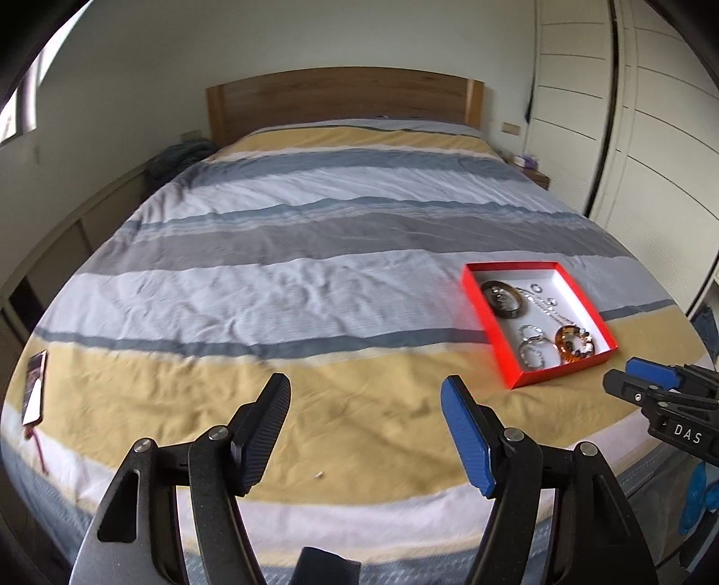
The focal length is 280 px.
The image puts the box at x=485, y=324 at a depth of 349 millimetres.
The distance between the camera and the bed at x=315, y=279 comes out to 419 millimetres.
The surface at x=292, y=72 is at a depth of 1225 millimetres.
